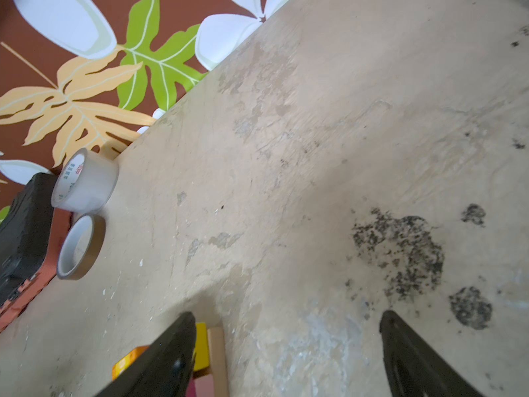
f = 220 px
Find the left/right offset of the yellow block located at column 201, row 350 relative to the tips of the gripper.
0.059 metres to the left
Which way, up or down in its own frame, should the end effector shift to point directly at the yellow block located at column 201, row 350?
down
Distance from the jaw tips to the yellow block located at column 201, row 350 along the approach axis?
about 0.036 metres
